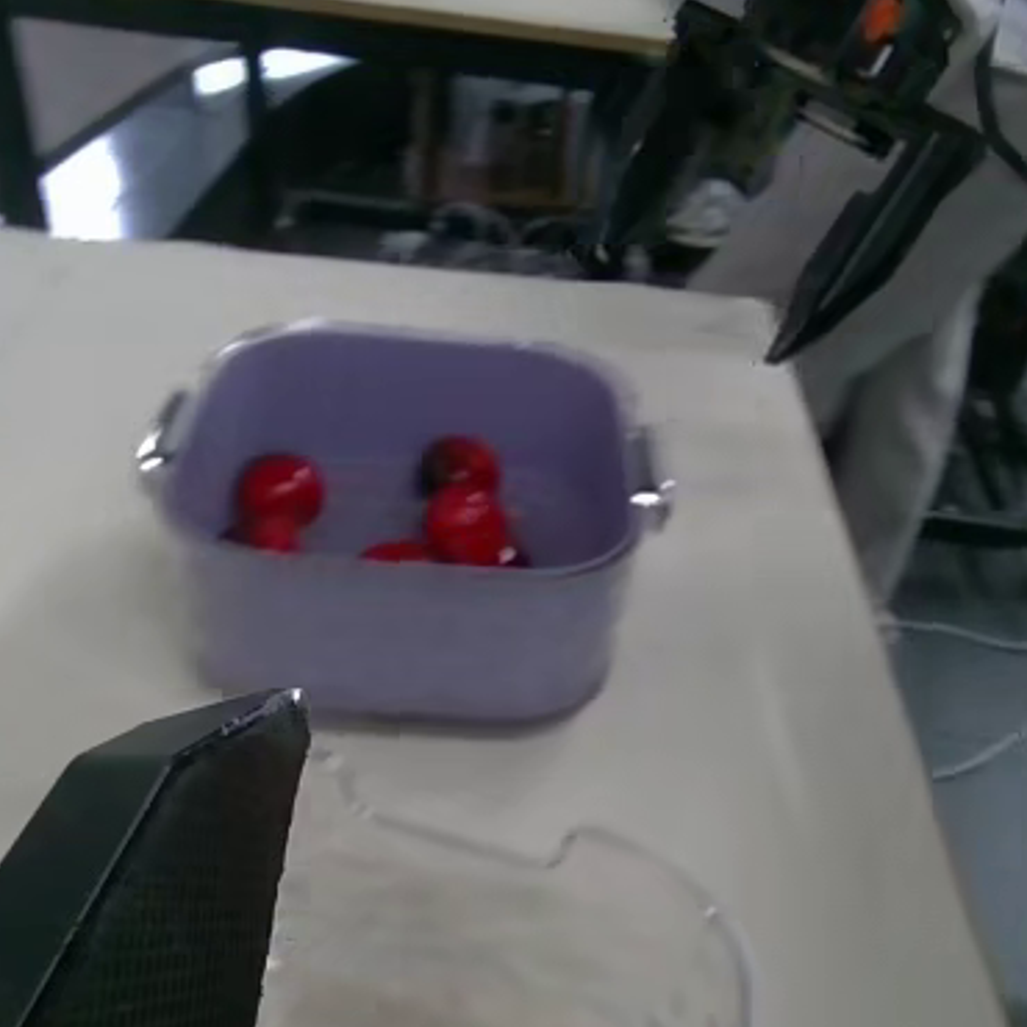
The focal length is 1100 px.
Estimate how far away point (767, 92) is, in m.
0.329
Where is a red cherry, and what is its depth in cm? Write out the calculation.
Position in the image: (278, 484)
Edge pixels: (237, 491), (323, 491)
Size in pixels = 323 − 237 = 86 px
Physical size ≈ 3.0 cm
Depth = focal length × physical size / size in pixels = 1100 × 3.0 / 86 = 38.4 cm
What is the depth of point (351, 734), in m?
0.348
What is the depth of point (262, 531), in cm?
38.4
